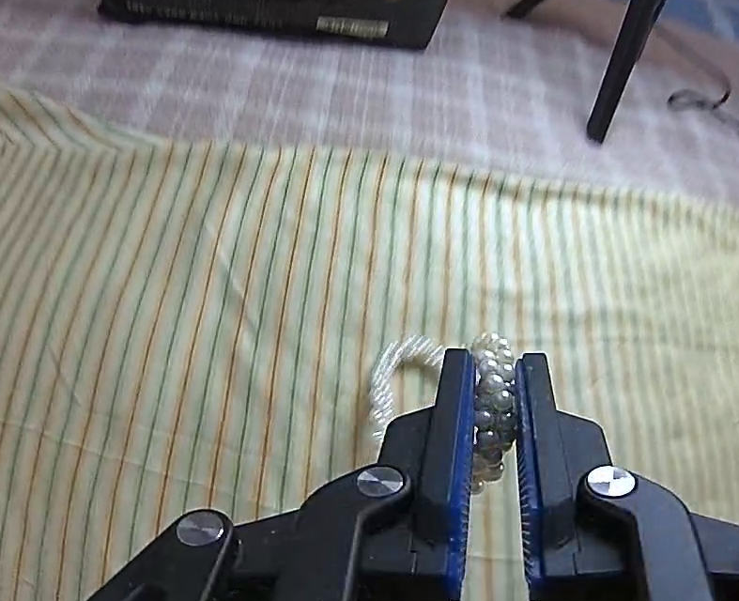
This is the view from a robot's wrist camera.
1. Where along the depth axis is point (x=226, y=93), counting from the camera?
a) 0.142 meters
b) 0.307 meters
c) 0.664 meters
b)
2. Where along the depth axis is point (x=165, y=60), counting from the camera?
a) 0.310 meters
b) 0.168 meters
a)
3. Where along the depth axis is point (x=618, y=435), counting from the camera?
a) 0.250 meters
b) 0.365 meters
a)
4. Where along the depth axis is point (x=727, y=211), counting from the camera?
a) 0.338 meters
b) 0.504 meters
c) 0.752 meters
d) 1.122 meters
a)
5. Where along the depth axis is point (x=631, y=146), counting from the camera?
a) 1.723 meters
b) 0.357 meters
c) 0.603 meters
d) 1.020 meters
b)
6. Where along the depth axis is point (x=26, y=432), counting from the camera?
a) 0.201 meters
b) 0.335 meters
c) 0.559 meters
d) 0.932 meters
a)
